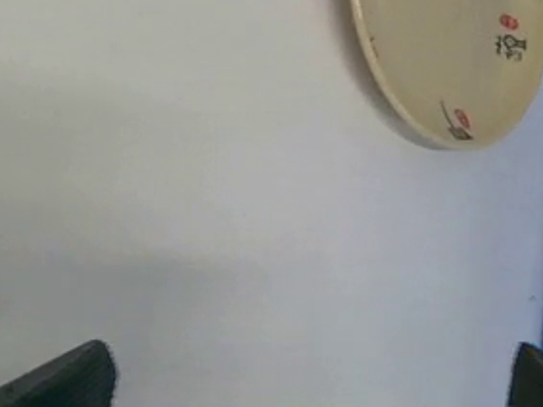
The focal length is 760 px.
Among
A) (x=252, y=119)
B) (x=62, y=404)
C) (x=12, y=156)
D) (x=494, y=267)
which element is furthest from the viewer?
(x=494, y=267)

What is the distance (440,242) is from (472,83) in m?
0.081

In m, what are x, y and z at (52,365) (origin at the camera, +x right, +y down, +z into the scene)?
(-0.037, 0.027, 0.128)

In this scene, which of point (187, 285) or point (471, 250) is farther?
point (471, 250)

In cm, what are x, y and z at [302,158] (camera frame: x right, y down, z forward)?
(1.3, -1.8, 30.8)

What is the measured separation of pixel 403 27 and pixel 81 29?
153 millimetres

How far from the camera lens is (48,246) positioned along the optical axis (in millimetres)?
242

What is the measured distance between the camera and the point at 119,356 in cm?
25.8

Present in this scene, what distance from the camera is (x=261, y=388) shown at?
297mm

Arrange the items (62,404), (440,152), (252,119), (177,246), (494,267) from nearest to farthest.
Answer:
(62,404)
(177,246)
(252,119)
(440,152)
(494,267)

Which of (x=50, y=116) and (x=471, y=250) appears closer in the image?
(x=50, y=116)

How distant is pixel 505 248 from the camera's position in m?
0.403

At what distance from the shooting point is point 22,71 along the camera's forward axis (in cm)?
23.6

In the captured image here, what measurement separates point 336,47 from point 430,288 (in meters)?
0.125

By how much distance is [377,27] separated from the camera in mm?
328

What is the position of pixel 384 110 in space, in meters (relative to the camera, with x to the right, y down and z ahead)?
(0.051, -0.041, 0.340)

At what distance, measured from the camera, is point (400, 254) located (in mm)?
347

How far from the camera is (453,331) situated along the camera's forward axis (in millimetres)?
376

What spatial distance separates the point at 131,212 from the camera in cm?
26.0

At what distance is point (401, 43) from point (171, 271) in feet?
0.494

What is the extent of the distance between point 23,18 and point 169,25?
0.164ft

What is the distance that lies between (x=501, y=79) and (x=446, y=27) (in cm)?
4.7
